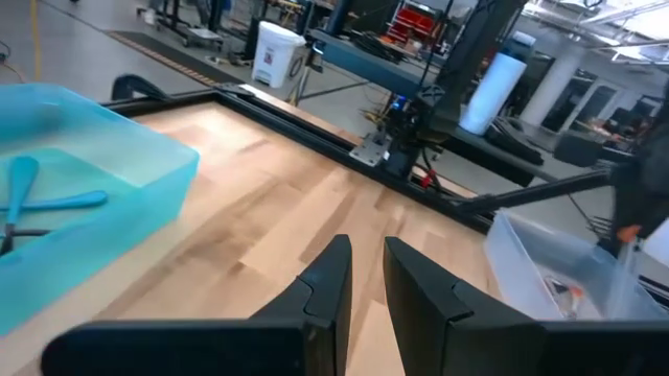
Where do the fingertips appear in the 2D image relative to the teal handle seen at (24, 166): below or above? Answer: Below.
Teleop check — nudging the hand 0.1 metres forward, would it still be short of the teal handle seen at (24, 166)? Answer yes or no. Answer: Yes.
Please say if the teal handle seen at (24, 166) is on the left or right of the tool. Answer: left
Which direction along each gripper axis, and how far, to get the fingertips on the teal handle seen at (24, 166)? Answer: 0.305 metres left, 0.030 metres down, 0.206 metres forward.
